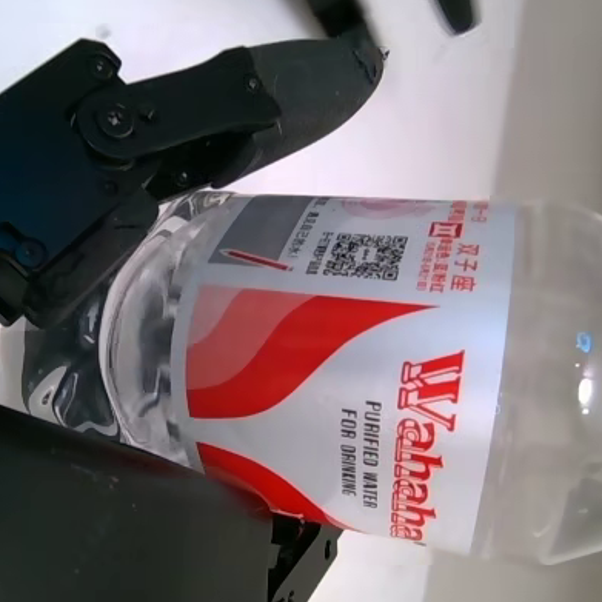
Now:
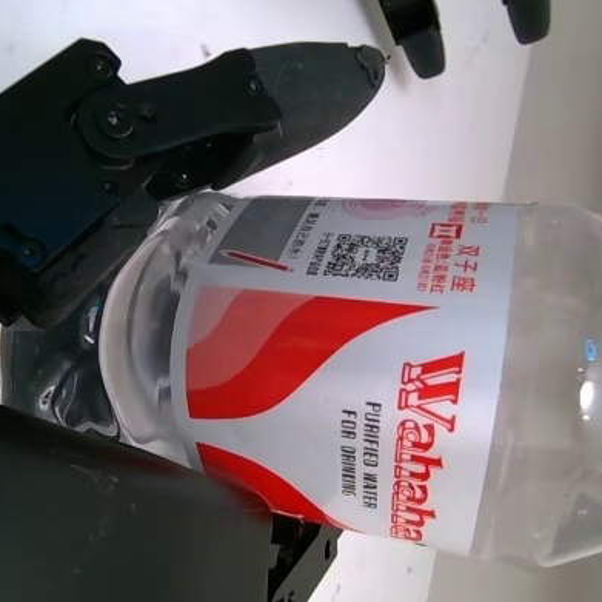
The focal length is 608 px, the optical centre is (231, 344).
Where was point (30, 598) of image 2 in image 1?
on the gripper
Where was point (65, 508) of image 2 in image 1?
on the gripper
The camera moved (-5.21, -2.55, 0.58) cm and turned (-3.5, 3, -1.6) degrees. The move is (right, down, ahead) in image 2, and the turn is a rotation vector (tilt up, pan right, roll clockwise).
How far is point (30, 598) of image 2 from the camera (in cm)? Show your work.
Same point in image 1: it moves with the camera, so can't triangulate
Depth by eye ≈ 6.3 cm
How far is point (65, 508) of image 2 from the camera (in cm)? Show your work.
Same point in image 1: it moves with the camera, so can't triangulate
Depth by eye ≈ 6.6 cm
